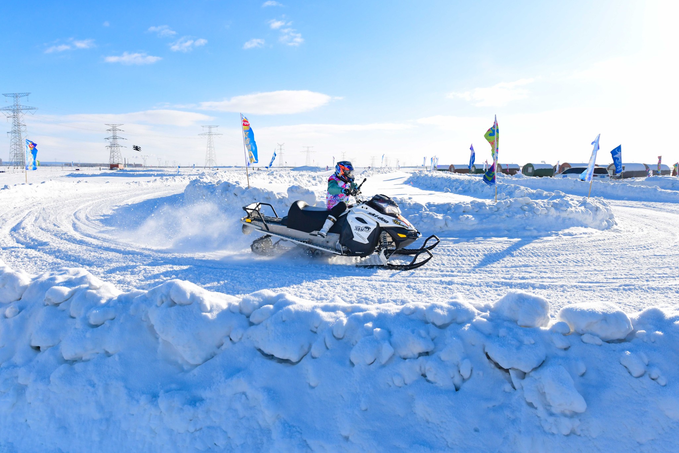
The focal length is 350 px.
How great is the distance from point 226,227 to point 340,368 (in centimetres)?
688

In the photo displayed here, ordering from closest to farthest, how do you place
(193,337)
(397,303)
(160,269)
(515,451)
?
(515,451) < (193,337) < (397,303) < (160,269)

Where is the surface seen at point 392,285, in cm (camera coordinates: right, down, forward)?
(70, 78, 463)

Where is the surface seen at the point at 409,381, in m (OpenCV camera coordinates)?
(0.48, 1.06, 2.40)

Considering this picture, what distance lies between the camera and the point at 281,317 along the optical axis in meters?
2.85

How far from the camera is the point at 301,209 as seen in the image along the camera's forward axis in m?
6.30

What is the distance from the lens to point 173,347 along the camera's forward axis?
116 inches

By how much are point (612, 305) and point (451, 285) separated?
2.07 m

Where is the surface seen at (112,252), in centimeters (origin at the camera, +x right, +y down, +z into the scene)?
(-417, 48, 642)

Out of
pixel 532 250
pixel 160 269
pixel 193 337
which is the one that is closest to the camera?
pixel 193 337

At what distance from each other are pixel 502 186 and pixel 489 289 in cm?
1470

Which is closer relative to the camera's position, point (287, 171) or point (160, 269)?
point (160, 269)

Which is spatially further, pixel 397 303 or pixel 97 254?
pixel 97 254

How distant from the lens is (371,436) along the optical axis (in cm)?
223

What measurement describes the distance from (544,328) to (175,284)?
302 cm

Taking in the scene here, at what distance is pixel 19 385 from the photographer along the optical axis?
2.78 metres

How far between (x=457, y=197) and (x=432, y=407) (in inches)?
565

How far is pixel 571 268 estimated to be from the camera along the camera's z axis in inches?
210

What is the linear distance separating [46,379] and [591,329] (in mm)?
4151

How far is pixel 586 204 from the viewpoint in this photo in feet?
29.8

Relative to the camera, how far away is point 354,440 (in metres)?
2.23

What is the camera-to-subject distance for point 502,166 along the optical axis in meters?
49.0

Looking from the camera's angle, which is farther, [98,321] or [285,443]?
[98,321]
